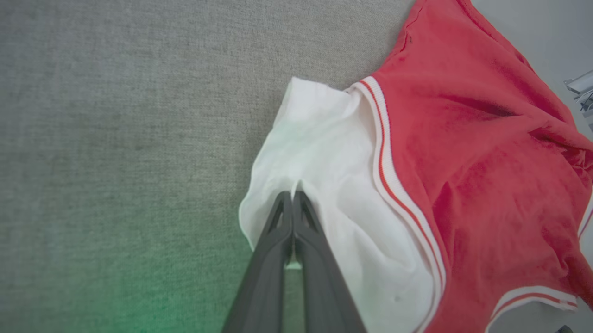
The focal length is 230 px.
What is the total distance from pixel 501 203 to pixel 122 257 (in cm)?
23.8

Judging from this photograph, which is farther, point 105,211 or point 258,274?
point 105,211

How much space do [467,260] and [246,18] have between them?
0.667ft

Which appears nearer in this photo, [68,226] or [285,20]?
[68,226]

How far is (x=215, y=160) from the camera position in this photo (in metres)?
0.103

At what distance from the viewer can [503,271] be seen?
15.6cm

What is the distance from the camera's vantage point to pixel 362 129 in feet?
0.425

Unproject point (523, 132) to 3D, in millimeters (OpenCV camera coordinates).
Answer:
(209, -40, 202)

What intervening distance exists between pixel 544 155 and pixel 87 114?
347 mm

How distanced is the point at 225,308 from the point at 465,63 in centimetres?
26.8

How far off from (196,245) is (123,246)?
2.6 centimetres

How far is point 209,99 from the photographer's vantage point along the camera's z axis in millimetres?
110

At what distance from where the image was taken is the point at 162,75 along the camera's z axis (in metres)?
0.105

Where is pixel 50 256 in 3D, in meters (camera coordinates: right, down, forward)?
(-0.087, 0.029, 0.076)

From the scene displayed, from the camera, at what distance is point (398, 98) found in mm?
154

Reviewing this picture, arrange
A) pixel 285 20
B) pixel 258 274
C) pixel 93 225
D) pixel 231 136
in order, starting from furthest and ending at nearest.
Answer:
1. pixel 285 20
2. pixel 231 136
3. pixel 93 225
4. pixel 258 274

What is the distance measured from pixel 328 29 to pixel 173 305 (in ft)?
0.590

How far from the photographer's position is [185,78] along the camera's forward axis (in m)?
0.108

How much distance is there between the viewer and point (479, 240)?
5.89 inches

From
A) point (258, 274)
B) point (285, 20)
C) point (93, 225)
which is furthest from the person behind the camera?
point (285, 20)

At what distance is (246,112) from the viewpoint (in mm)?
114

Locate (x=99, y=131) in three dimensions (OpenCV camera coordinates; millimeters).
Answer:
(-80, -18, 90)
